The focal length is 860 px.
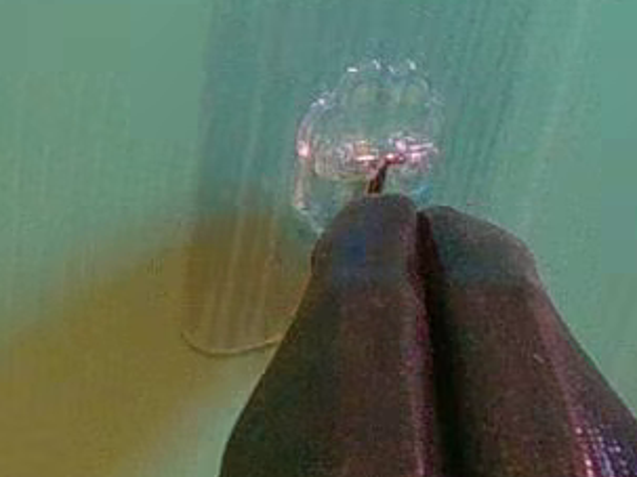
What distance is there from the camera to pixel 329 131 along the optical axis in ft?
0.394

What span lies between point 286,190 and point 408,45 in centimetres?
2.8

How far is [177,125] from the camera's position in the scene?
0.350 feet

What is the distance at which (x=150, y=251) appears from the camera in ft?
0.370

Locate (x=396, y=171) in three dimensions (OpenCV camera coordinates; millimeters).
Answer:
(12, -10, 129)

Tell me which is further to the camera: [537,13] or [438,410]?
[537,13]

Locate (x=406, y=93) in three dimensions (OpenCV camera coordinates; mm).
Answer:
(13, -22, 126)

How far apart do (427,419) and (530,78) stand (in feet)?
0.309

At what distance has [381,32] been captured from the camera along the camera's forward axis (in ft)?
0.391

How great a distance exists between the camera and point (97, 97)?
0.324 ft

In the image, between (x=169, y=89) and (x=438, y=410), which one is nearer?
(x=438, y=410)

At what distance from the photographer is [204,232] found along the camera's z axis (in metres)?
0.116

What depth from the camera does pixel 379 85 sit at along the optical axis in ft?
0.401

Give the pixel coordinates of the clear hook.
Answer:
(371, 135)

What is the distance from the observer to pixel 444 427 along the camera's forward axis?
0.067 meters

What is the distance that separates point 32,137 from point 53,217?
0.035 ft

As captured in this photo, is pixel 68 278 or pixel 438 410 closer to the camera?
pixel 438 410

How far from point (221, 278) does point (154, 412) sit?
0.85 inches
